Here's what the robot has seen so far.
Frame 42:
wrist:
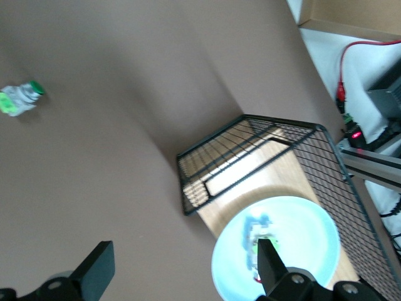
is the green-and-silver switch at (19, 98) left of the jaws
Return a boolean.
True

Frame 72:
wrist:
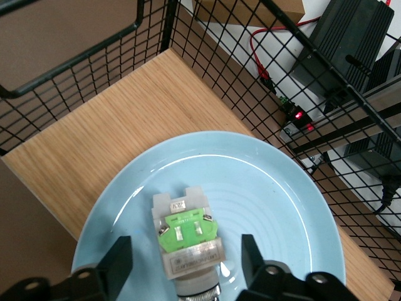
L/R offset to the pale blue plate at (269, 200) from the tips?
6.4 centimeters to the right.

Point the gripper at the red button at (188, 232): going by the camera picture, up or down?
Up.

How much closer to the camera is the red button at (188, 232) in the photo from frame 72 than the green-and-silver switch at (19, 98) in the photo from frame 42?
24.2 centimeters.

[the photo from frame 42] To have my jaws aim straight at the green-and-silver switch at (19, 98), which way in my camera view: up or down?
Up.

